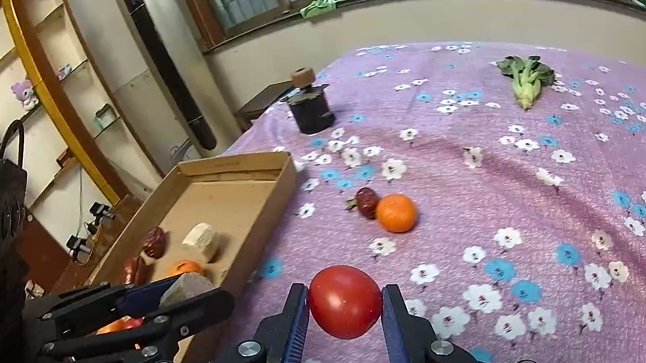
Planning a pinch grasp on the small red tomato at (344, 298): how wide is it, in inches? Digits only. 1.2
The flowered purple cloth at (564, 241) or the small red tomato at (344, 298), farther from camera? flowered purple cloth
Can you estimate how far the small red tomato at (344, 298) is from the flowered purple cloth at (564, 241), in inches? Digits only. 7.4
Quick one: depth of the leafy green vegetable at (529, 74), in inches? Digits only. 13.4
